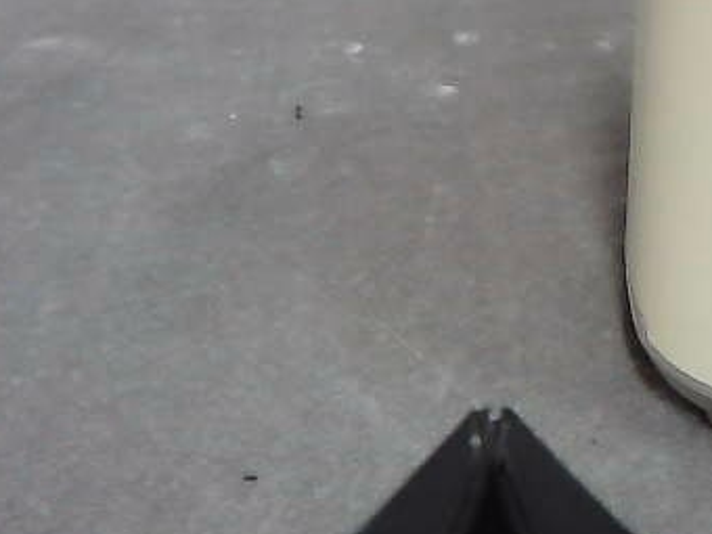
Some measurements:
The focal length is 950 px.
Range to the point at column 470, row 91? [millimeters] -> About 485 millimeters from the camera.
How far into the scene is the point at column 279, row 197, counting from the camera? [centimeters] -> Somewhere near 41.8 centimeters.
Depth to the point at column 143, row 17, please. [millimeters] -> It's roughly 625 millimeters from the lens.
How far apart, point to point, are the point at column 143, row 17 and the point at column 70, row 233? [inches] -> Looks like 10.0 inches.
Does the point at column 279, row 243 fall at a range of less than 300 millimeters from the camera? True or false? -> False
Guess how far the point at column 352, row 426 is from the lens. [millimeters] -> Roughly 297 millimeters.
